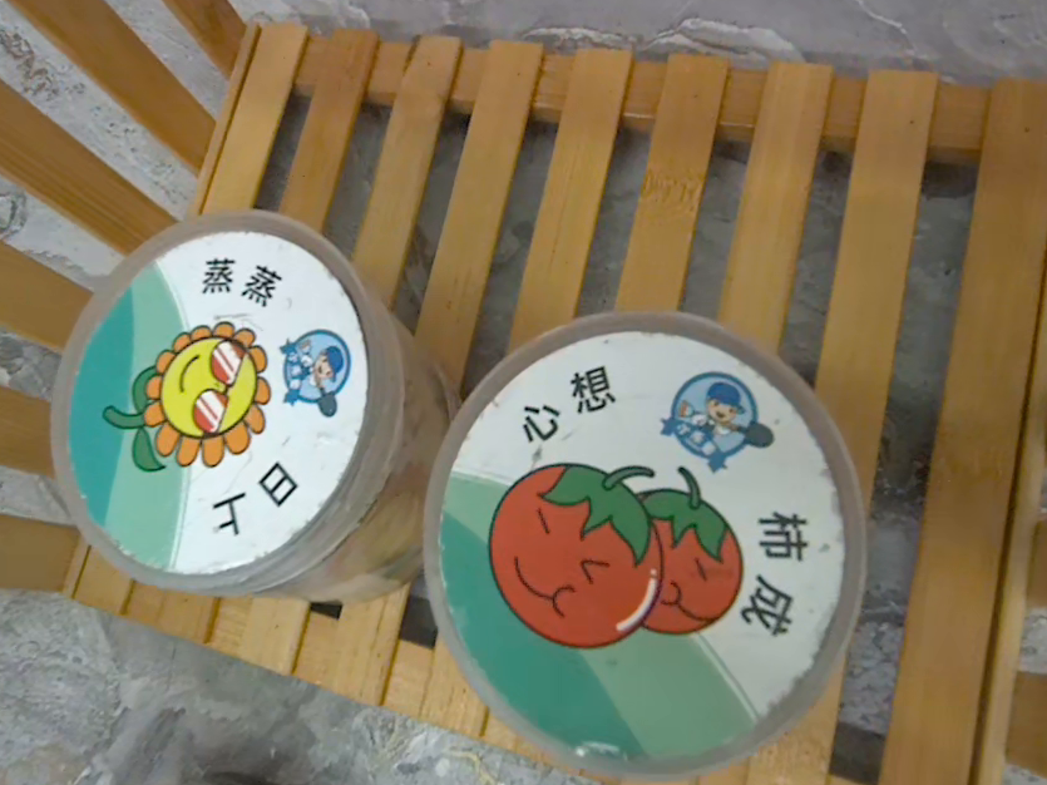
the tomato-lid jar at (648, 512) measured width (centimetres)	8
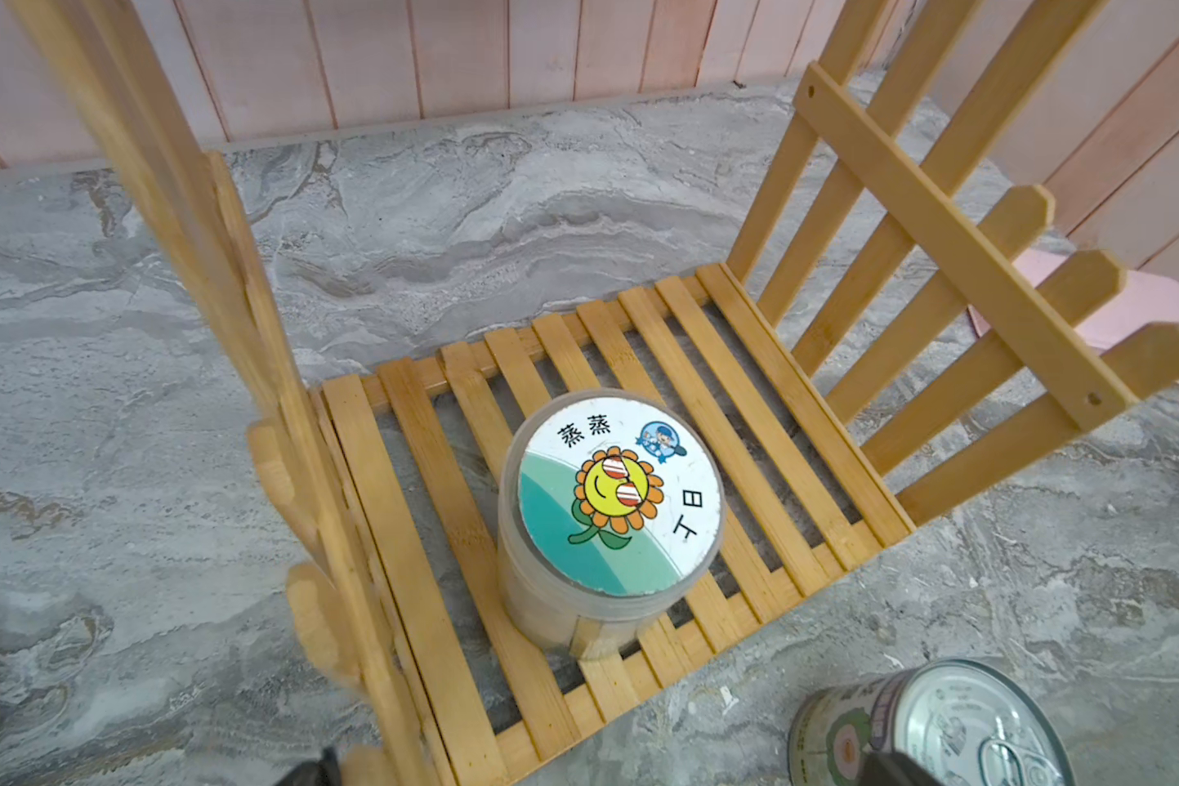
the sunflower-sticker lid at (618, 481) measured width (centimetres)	7
